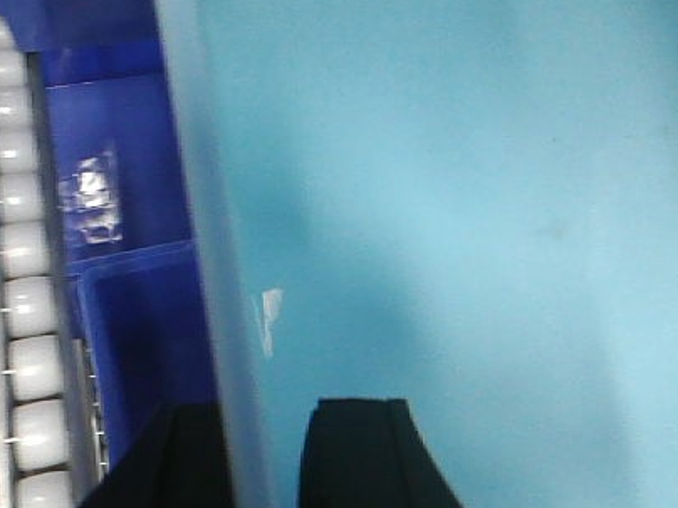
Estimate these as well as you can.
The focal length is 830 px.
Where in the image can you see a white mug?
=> not in view
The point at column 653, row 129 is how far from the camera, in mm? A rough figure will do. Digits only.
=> 209
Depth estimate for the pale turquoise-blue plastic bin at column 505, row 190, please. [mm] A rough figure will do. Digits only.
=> 202
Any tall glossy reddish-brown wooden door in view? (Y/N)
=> N
